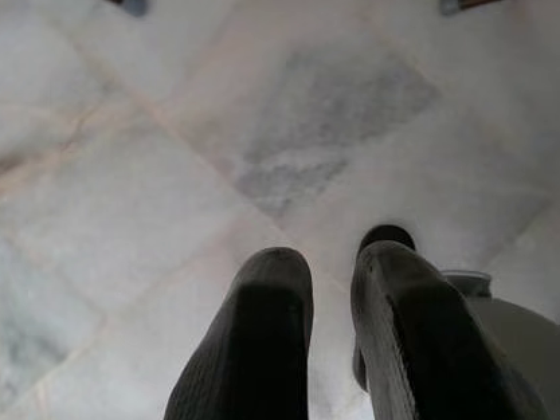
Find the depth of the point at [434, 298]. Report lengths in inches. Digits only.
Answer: 2.8
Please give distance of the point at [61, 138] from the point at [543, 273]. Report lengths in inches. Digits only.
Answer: 24.3
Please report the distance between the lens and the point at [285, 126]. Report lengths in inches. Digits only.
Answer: 26.1
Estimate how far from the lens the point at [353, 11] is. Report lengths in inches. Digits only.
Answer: 25.9
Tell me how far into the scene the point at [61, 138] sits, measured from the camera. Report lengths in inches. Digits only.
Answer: 27.5
